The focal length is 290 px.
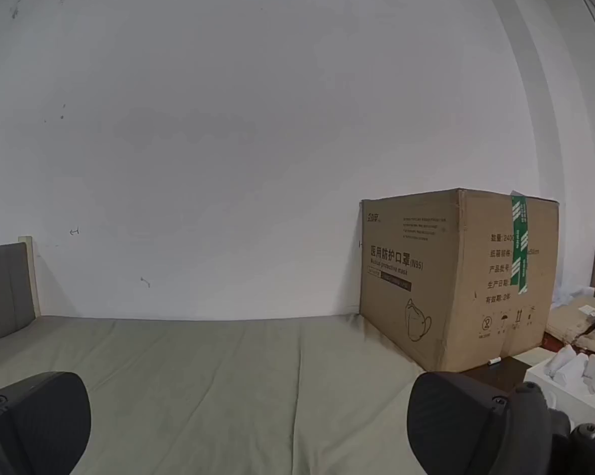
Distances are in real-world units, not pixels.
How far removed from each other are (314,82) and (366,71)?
0.279 metres

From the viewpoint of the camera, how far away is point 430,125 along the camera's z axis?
1.253 metres

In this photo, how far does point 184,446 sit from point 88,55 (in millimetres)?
1572

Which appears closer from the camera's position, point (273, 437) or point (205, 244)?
point (273, 437)

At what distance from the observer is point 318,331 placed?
101.6 cm

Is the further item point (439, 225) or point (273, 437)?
point (439, 225)

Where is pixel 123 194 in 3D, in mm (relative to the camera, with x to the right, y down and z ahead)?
(-701, -184, 1010)

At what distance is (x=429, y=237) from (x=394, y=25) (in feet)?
3.938

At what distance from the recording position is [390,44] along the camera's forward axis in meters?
1.203

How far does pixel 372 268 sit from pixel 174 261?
31.31 inches

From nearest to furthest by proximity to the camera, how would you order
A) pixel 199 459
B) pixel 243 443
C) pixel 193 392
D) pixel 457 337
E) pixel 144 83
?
pixel 199 459 → pixel 243 443 → pixel 193 392 → pixel 457 337 → pixel 144 83

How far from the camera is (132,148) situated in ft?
3.300

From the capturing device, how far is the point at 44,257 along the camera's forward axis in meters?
0.933

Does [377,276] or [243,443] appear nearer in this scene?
[243,443]

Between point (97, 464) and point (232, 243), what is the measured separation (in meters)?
0.902

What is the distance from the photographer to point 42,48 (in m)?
0.845

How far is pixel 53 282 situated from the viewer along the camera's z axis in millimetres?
949

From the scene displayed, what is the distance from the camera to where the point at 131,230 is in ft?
3.363

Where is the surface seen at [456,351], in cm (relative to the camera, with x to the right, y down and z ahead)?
(44.1, 29.7, 66.7)

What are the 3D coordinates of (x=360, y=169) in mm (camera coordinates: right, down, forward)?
(276, -291, 1205)

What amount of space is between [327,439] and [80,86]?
157.5 centimetres

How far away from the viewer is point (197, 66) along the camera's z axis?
40.98 inches

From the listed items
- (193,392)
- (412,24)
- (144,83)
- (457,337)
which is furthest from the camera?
(412,24)
